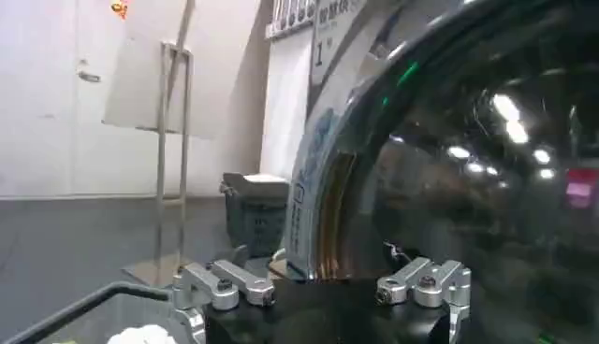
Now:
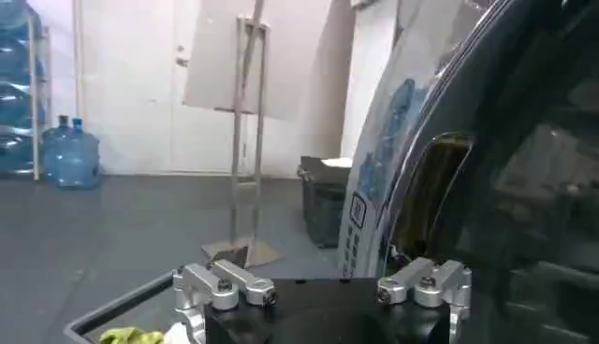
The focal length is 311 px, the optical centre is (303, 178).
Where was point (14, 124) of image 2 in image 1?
out of view
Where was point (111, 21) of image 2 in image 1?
out of view
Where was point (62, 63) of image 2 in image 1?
out of view
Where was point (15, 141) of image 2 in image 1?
out of view
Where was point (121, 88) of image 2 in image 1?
[6, 101]
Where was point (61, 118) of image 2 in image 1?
out of view
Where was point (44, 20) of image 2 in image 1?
out of view
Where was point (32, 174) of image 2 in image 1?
out of view
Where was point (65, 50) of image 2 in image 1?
out of view
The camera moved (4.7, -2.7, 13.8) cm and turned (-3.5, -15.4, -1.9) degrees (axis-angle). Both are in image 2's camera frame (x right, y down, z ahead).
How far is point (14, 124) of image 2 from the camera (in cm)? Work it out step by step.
Match in image 1: out of view, so can't triangulate
Depth by eye ≈ 227.3 cm
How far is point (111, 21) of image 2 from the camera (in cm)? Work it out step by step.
Match in image 1: out of view, so can't triangulate
Depth by eye ≈ 267.2 cm
